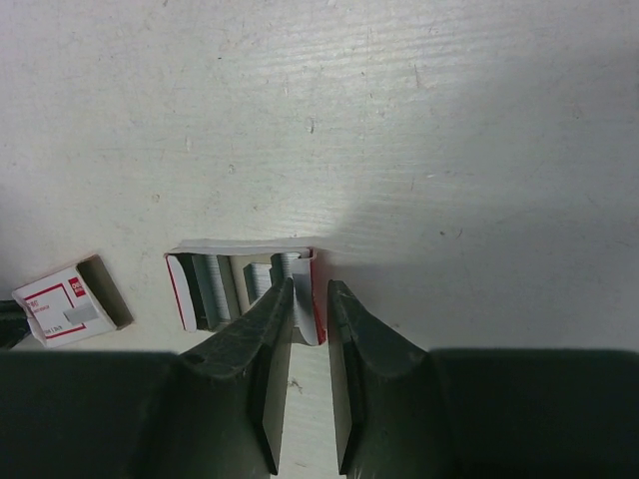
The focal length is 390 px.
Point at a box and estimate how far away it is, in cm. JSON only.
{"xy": [72, 304], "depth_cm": 20.4}
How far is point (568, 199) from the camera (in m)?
0.12
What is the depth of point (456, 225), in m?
0.13
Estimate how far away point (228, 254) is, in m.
0.16
